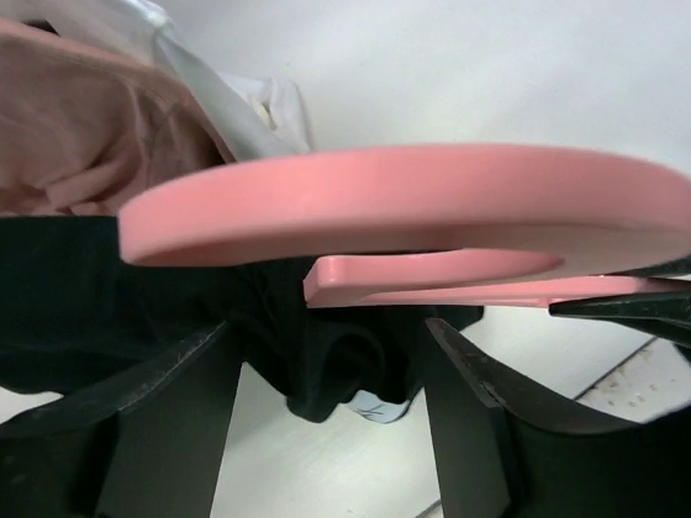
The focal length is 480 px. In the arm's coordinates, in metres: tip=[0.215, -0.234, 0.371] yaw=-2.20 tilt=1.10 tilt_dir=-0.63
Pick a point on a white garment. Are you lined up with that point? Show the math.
White garment: at (70, 1)
Spot straight below the gripper: (328, 326)
Gap right in the image ≈ -0.139 m
Gap up in the image ≈ 0.174 m
Image right, in the arm's axes = (cos(yaw), sin(yaw)) = (cos(-2.20), sin(-2.20)) = (-0.589, -0.808)
Image up, in the arm's axes = (-sin(yaw), cos(yaw)) = (0.808, -0.589)
Move = gap right · image right + gap up · image up = -0.139 · (-0.589, -0.808) + 0.174 · (0.808, -0.589) = (0.222, 0.010) m
Goal = tip + move = (0.215, -0.234) + (0.222, 0.010) = (0.437, -0.224) m
Distance to move = √(0.222² + 0.010²) = 0.222 m
Lined up (within 0.02 m)? 0.222 ≥ 0.02, so no
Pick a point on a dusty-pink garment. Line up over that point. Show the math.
Dusty-pink garment: at (70, 127)
Spot straight below the gripper: (328, 326)
Gap right in the image ≈ -0.199 m
Gap up in the image ≈ 0.163 m
Image right, in the arm's axes = (cos(yaw), sin(yaw)) = (cos(-2.20), sin(-2.20)) = (-0.589, -0.808)
Image up, in the arm's axes = (-sin(yaw), cos(yaw)) = (0.808, -0.589)
Move = gap right · image right + gap up · image up = -0.199 · (-0.589, -0.808) + 0.163 · (0.808, -0.589) = (0.249, 0.065) m
Goal = tip + move = (0.215, -0.234) + (0.249, 0.065) = (0.464, -0.169) m
Distance to move = √(0.249² + 0.065²) = 0.257 m
Lined up before the move (within 0.02 m)? 0.257 ≥ 0.02, so no
